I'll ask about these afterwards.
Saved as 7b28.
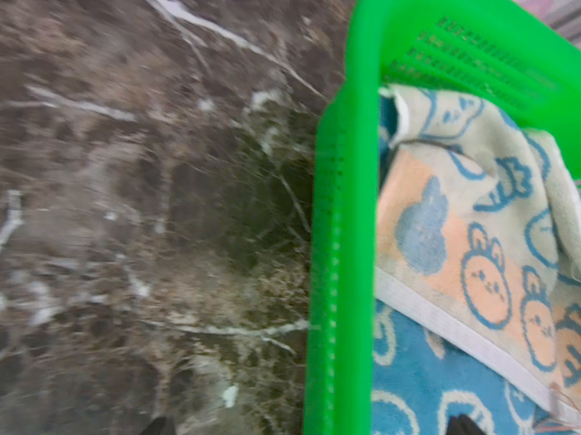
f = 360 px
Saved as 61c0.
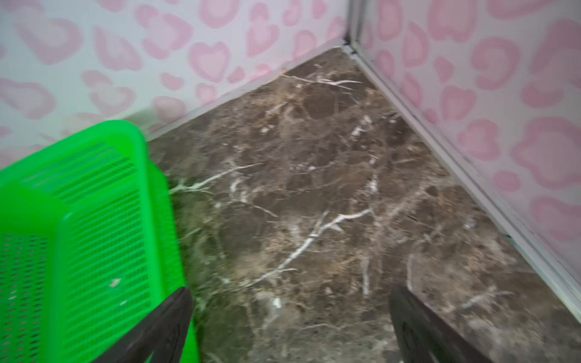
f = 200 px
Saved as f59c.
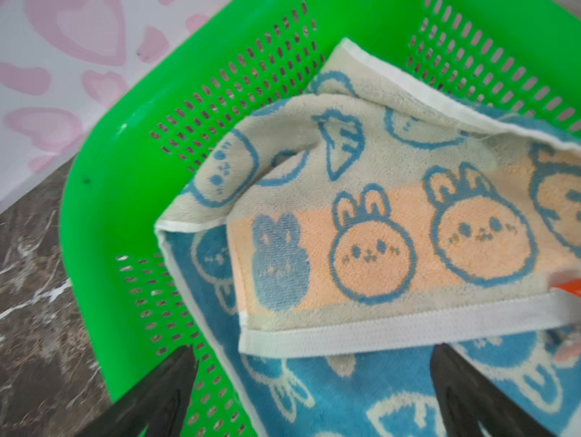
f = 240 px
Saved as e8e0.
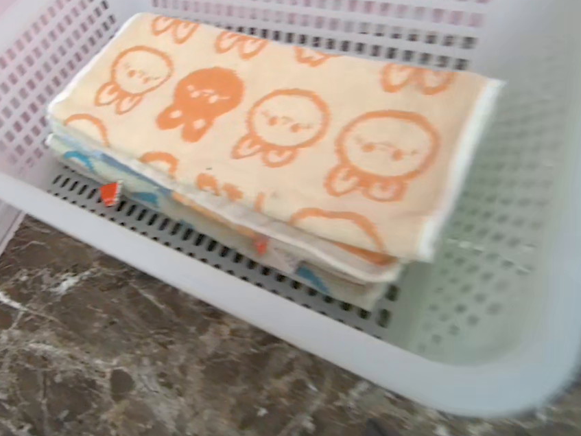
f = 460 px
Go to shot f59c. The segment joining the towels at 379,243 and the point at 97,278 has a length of 16.0cm.
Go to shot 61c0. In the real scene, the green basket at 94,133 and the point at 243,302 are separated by 31.0cm, point to point.
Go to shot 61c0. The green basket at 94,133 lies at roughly 29.3cm from the camera.
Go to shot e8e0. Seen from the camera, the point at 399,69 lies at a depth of 30.8cm.
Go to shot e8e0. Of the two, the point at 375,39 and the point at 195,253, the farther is the point at 375,39.
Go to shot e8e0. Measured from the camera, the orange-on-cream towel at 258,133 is 30.2cm away.
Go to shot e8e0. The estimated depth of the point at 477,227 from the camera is 27.5cm.
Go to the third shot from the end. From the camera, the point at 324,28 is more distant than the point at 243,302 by 14.5cm.
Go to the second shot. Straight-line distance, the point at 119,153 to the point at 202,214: 15.7cm.
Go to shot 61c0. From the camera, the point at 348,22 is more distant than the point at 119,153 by 10.1cm.
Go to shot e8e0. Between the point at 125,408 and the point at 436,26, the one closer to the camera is the point at 125,408.
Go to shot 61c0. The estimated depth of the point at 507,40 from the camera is 23.4cm.
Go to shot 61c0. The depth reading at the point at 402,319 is 8.2cm.
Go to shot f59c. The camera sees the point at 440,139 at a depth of 14.0cm.
